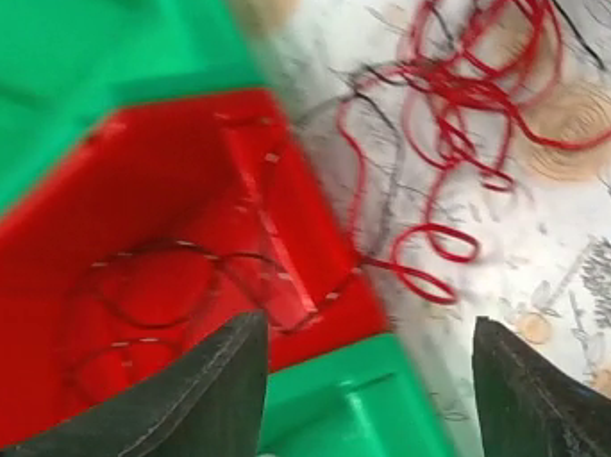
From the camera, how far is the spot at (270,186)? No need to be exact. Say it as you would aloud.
twenty-eight centimetres
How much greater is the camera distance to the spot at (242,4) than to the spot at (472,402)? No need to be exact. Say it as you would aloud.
nine centimetres
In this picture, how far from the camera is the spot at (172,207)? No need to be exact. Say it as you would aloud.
thirty-four centimetres
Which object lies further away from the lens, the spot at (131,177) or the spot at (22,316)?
the spot at (22,316)
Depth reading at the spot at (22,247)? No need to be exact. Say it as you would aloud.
thirty-three centimetres
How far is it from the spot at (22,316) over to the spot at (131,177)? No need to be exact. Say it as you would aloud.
twelve centimetres
